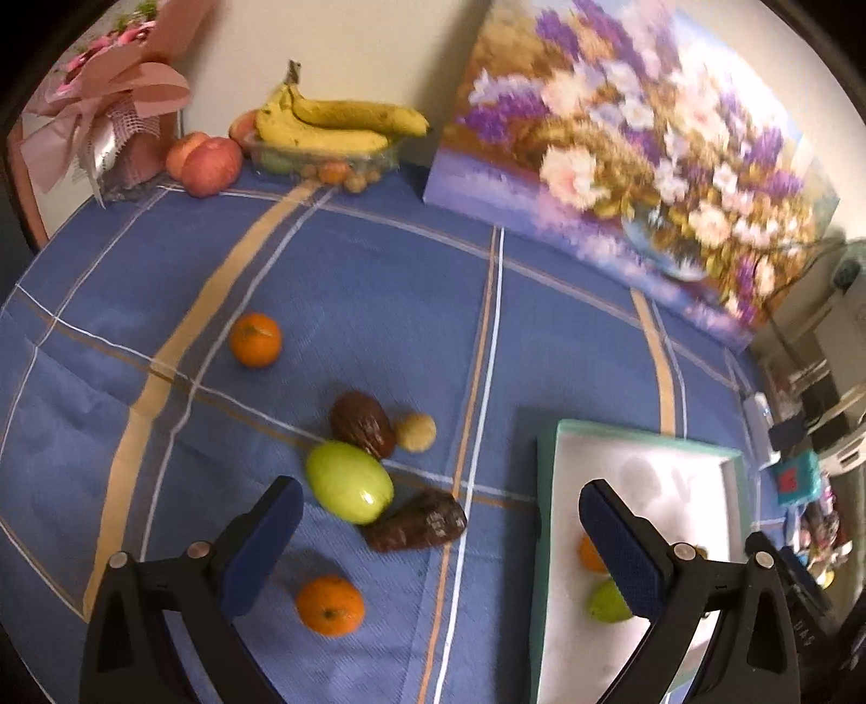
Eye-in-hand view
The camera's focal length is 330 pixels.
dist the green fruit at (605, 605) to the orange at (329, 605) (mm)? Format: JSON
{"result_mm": 168}

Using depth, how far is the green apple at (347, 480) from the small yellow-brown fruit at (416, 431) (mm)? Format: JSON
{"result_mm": 54}

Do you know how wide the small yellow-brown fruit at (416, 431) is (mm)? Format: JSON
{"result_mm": 24}

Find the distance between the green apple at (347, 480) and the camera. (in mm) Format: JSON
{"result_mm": 161}

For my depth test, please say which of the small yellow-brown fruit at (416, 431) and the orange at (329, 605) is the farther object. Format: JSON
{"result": "small yellow-brown fruit"}

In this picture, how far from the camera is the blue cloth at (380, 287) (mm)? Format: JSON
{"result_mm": 262}

